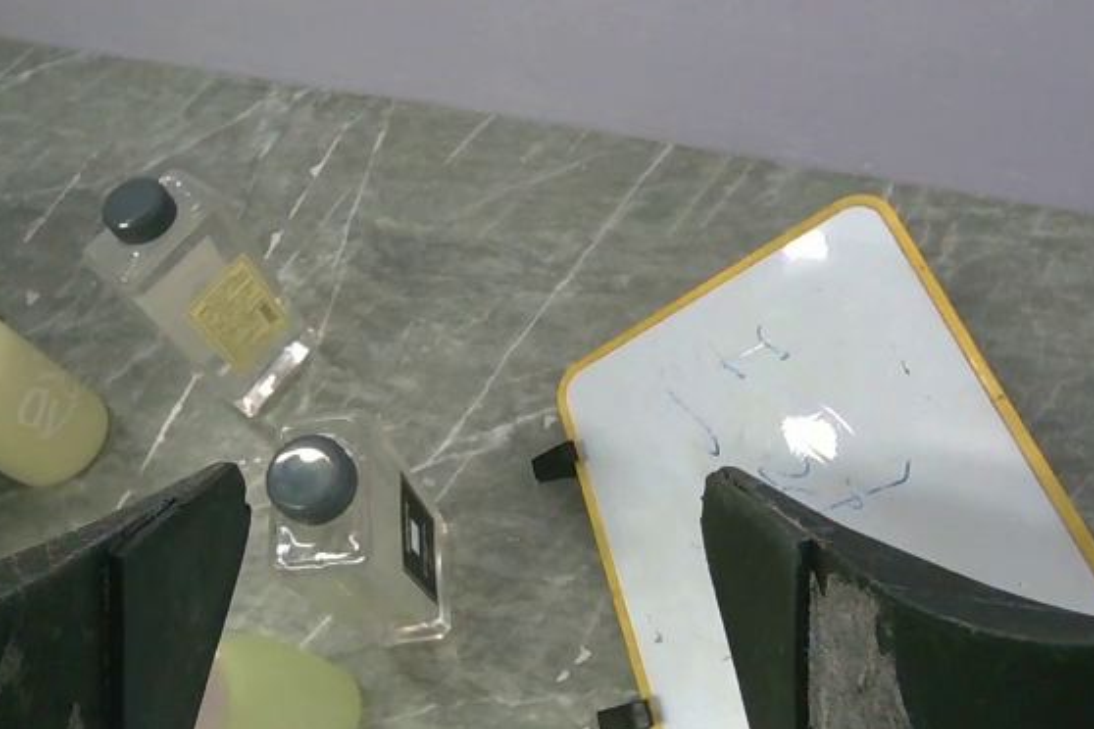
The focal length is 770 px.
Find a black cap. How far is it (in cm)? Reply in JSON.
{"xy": [138, 210], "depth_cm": 39.3}
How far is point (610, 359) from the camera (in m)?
0.459
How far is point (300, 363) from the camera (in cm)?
55.0
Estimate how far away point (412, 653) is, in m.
0.446
